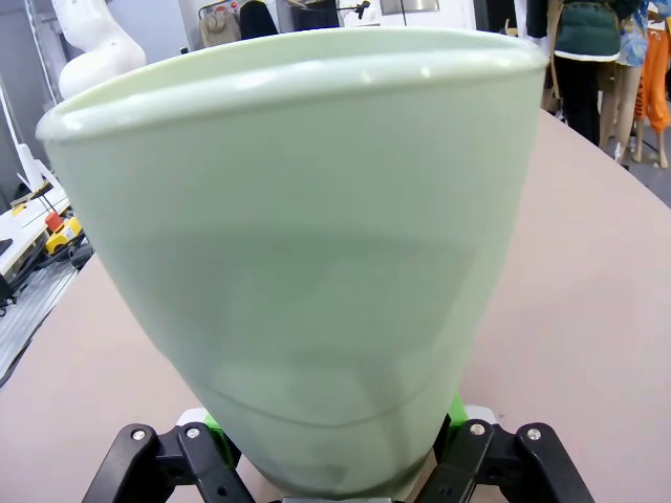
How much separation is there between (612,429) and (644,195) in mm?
249

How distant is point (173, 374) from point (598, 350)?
25.1cm

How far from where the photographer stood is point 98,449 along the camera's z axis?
0.583 ft

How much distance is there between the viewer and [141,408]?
0.20 metres

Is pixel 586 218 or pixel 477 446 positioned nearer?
pixel 477 446

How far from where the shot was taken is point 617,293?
0.20 meters

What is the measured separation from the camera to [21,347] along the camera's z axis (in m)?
0.50

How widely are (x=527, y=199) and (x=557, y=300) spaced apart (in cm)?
12.3

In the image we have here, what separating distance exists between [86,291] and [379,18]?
388.3cm

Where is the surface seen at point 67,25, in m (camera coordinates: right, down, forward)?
(-0.534, -0.478, 0.506)

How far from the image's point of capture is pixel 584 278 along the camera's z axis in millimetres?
213

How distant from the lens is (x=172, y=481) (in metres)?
0.09

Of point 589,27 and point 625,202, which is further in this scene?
point 589,27

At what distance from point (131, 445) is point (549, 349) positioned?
19.5cm

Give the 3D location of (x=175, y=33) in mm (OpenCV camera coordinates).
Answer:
(-1532, -2224, 2927)

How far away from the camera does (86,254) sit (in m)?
0.64

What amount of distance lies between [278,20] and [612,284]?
3.83 metres

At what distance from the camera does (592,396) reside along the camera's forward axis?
5.95 inches

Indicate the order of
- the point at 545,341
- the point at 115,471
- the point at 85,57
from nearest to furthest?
the point at 115,471 → the point at 545,341 → the point at 85,57

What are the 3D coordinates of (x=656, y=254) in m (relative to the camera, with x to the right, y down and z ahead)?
(0.238, -0.009, 0.211)

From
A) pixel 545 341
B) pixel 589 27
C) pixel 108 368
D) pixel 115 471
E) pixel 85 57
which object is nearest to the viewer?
pixel 115 471

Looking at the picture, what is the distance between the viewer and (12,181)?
210.3cm

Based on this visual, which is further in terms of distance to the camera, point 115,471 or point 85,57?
point 85,57
